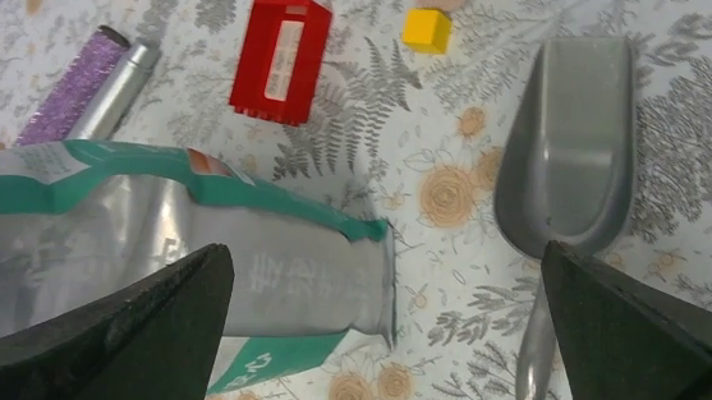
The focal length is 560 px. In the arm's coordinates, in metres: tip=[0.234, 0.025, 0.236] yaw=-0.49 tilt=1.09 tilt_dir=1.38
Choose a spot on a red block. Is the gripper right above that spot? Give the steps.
Red block: pixel (281, 58)
Going straight down, the gripper lands at: (575, 256)
Gap right in the image ~ -0.241 m
Gap up in the image ~ 0.176 m
Image right, in the arm's axes = (cos(yaw), sin(yaw)) = (cos(-0.49), sin(-0.49)) = (0.882, -0.471)
Image up, in the arm's axes = (-sin(yaw), cos(yaw)) = (0.471, 0.882)
Move = gap right * image right + gap up * image up = -0.241 * (0.882, -0.471) + 0.176 * (0.471, 0.882) = (-0.130, 0.269) m
Goal = tip + move = (0.234, 0.025) + (-0.130, 0.269) = (0.104, 0.294) m
Length of the move = sqrt((-0.130)**2 + 0.269**2) = 0.299 m
Lined up (within 0.02 m)? 0.299 >= 0.02, so no
